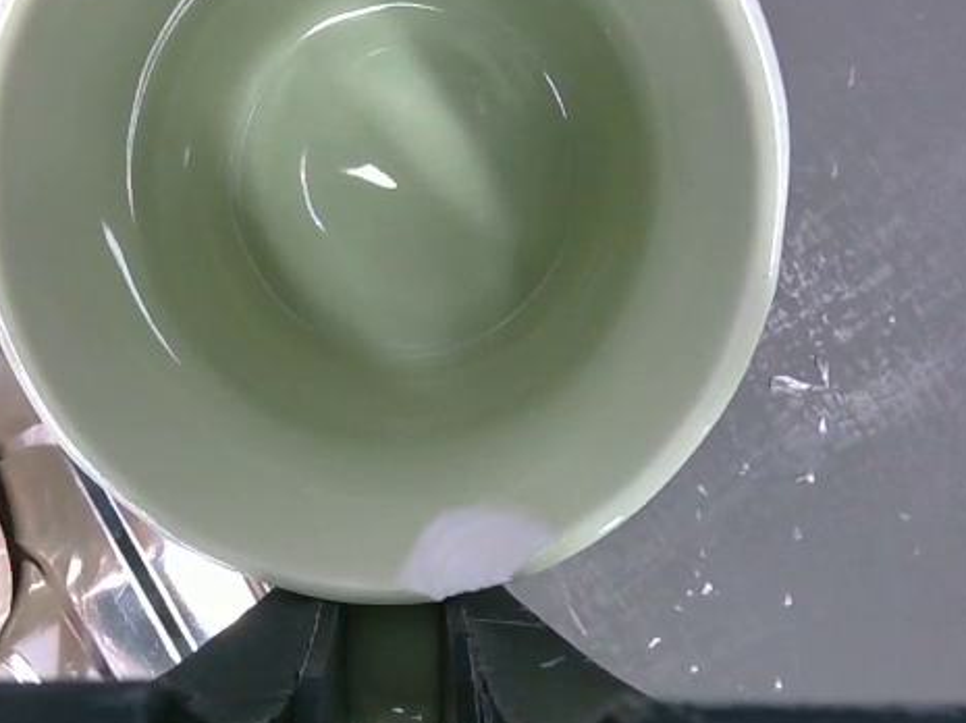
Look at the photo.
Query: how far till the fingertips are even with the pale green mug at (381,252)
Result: 48 millimetres
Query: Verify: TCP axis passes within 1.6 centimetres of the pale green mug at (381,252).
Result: No
